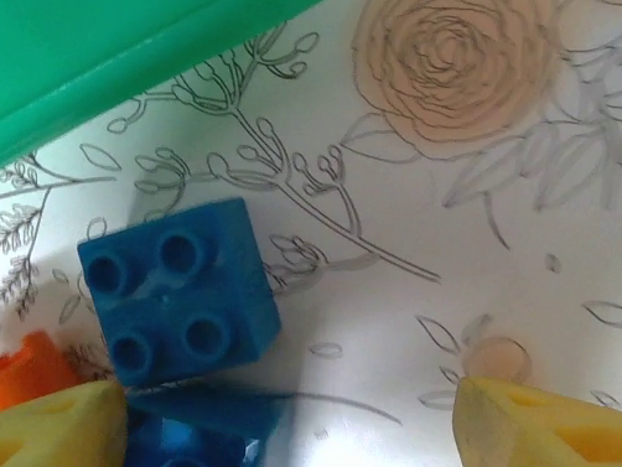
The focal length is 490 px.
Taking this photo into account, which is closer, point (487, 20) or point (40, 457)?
point (40, 457)

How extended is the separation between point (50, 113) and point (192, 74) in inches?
1.39

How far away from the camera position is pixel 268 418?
0.334 feet

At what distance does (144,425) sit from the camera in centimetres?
9.7

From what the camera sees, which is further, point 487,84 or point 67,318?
point 67,318

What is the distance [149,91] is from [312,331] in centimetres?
6.6

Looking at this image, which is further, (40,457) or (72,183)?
(72,183)

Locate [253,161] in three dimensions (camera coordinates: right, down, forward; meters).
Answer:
(-0.013, -0.016, 0.106)

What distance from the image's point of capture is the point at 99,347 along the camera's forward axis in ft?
0.39

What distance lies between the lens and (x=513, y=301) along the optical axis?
0.10 m

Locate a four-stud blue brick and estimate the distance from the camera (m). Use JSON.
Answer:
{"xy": [180, 294], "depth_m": 0.092}

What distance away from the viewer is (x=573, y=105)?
0.09 m

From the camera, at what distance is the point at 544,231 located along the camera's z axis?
0.322ft

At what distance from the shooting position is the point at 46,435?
6.8cm

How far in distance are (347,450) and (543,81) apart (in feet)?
0.29

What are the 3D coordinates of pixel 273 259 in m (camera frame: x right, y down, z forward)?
(-0.009, 0.006, 0.108)

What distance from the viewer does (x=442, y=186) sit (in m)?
0.10

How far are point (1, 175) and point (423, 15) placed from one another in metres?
0.11
